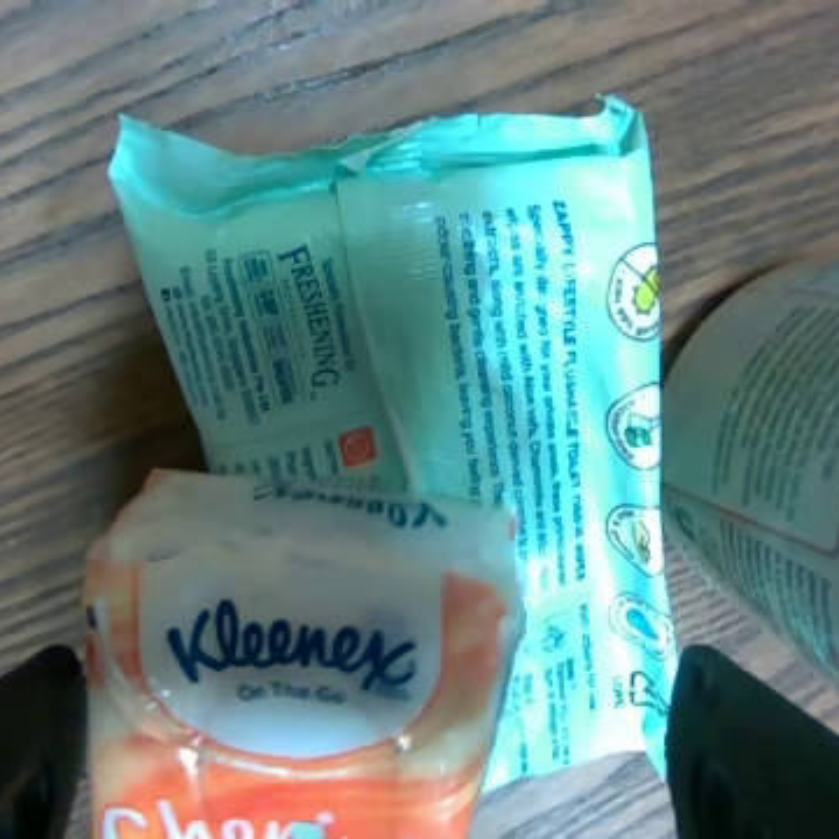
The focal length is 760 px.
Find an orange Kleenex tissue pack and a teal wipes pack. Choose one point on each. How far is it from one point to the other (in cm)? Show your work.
Orange Kleenex tissue pack: at (306, 607), depth ≈ 8.5 cm
Teal wipes pack: at (404, 280), depth ≈ 10.0 cm
Gap in the image plane ≈ 4.1 cm
Depth gap = 10.0 - 8.5 = 1.5 cm
Straight-line distance = sqrt(gap in the image plane^2 + depth gap^2) = sqrt(4.1^2 + 1.5^2) = 4.4 cm
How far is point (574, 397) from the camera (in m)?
0.108
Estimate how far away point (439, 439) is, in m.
0.109
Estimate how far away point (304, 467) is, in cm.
11.0
